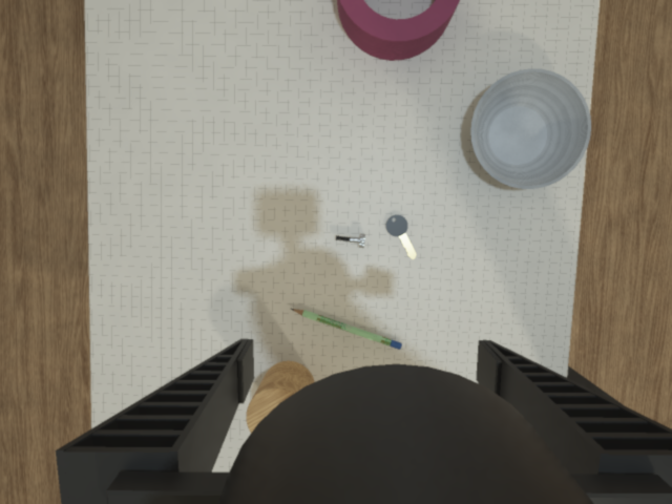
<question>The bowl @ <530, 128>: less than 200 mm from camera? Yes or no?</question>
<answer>no</answer>
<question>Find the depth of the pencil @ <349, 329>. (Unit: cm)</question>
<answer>About 44.0 cm from the camera.</answer>
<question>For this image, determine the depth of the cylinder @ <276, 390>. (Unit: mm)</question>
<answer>Looks like 382 mm.</answer>
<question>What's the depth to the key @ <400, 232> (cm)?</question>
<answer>Its depth is about 43.2 cm.</answer>
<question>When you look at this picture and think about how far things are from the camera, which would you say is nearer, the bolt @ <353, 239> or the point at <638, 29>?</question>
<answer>Looks like the bolt @ <353, 239>.</answer>
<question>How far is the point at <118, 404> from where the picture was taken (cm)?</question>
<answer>Approximately 46.5 cm.</answer>
